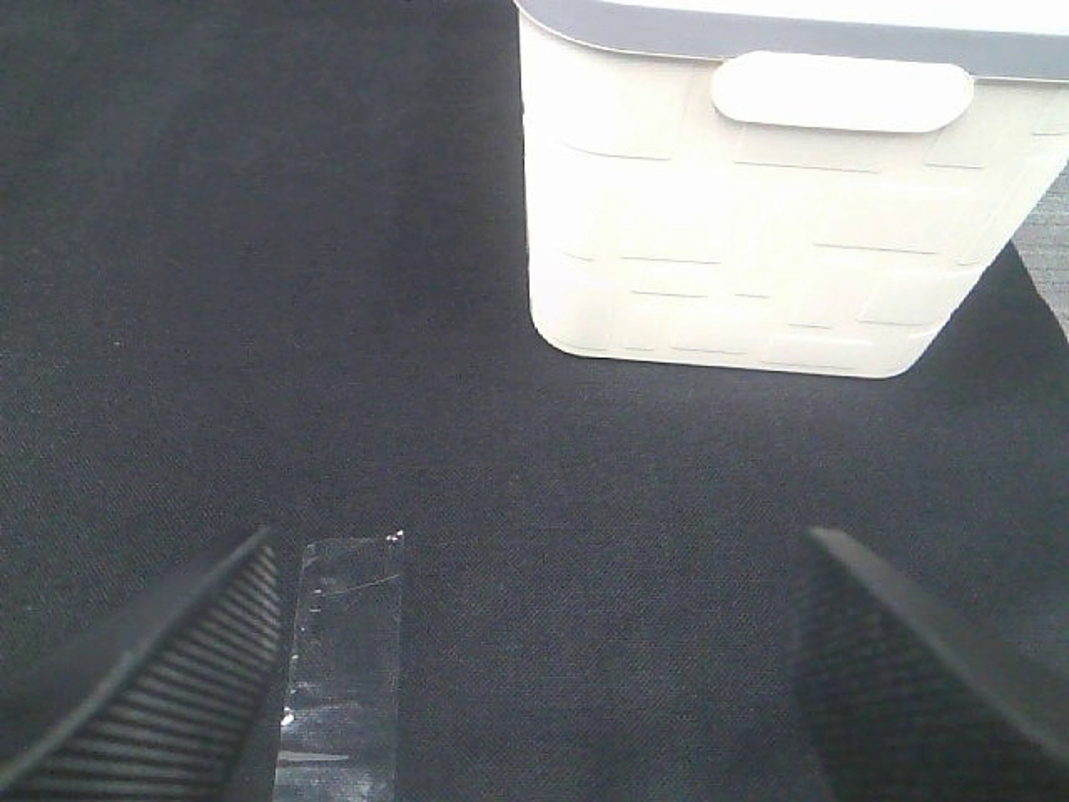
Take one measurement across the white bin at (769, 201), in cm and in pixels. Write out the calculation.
True size ≈ 21.4 cm
Edge pixels: (525, 188), (1048, 188)
Size in pixels = 1048 - 525 = 523 px
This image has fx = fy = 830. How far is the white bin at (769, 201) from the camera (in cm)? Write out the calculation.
Depth = focal length * true size / size in pixels = 830 * 21.4 / 523 = 34.0 cm
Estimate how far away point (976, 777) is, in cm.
7.5
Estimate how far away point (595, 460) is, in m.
0.409
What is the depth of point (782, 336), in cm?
42.3
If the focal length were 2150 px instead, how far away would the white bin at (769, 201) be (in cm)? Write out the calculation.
Depth = focal length * true size / size in pixels = 2150 * 21.4 / 523 = 88.0 cm
